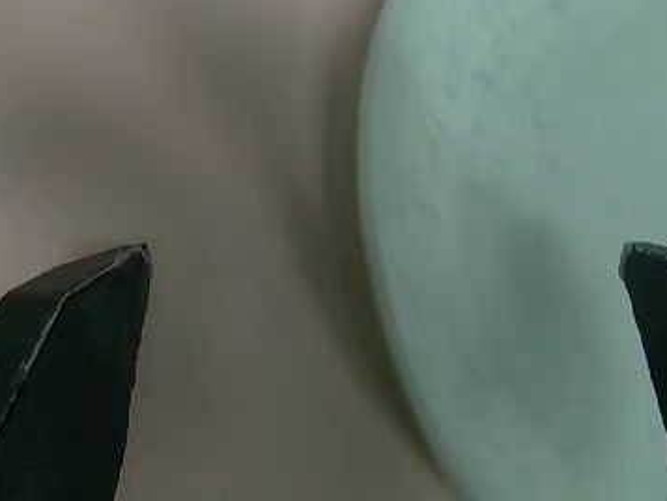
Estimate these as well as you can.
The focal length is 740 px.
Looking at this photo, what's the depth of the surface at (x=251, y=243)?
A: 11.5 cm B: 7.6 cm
A
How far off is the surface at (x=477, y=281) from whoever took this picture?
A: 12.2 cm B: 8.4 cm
A
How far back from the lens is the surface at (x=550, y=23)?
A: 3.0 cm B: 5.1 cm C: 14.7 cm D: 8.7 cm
C
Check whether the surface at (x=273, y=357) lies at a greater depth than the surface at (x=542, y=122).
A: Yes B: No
B
